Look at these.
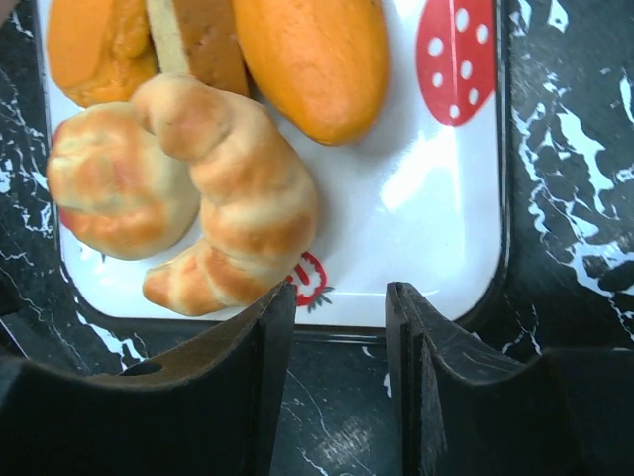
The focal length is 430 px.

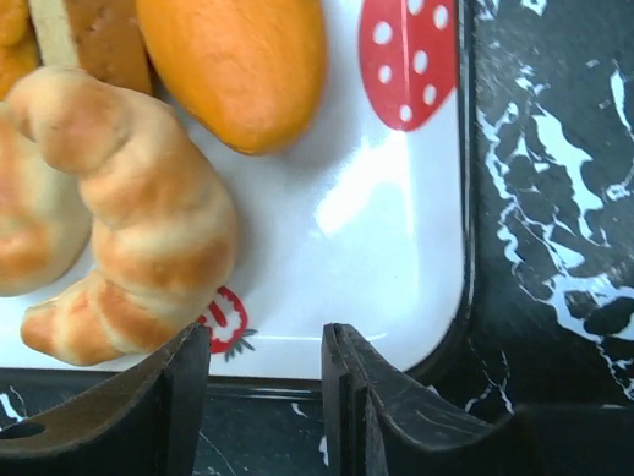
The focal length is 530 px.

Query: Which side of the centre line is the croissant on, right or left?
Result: left
